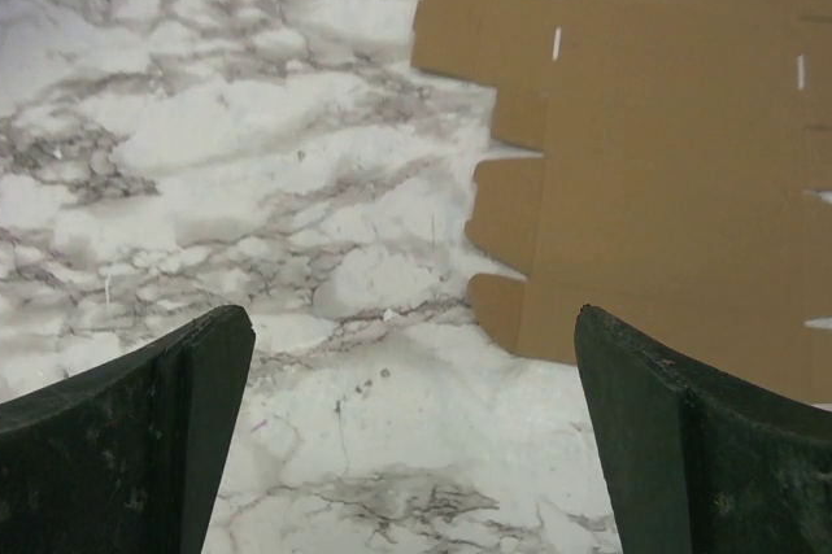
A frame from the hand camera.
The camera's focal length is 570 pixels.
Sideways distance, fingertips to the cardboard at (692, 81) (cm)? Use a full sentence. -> Relative to the jaws, the side-to-side position of the cardboard at (692, 81) is 19.5cm to the right.
